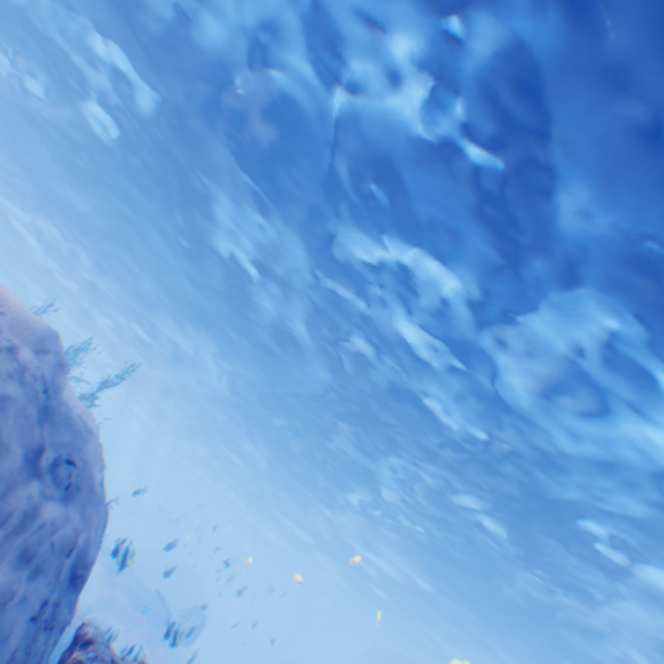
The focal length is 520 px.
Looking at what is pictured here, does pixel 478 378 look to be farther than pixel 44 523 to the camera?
Yes

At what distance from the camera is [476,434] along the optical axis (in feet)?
52.3

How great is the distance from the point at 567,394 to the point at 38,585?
11072mm

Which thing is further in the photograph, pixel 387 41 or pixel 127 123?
pixel 127 123

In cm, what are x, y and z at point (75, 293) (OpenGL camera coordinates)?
(-1631, 244, -3369)

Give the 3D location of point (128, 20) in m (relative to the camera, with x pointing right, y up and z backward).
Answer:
(-4.94, 7.62, -12.77)

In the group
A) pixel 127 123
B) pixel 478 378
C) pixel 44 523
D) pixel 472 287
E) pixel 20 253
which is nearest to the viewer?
pixel 44 523

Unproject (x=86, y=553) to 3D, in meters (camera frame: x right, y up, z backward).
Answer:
(-3.02, -2.74, -6.56)

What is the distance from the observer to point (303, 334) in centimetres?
1842

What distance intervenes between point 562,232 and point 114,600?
93.4 feet

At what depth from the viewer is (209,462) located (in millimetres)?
45081

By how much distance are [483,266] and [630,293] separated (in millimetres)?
2926

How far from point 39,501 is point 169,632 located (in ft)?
14.9

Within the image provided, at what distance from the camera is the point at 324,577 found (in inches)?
1959

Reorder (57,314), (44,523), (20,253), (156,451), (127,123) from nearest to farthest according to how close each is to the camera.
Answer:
(44,523)
(127,123)
(20,253)
(57,314)
(156,451)

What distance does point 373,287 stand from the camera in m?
14.1

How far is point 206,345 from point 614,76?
21.2 m

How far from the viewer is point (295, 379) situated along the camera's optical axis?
21619mm

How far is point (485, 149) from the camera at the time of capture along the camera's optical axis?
9241mm

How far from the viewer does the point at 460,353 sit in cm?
1370

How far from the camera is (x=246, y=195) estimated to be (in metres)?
14.7

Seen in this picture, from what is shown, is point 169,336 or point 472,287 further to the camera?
point 169,336

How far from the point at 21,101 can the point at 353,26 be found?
15876 mm
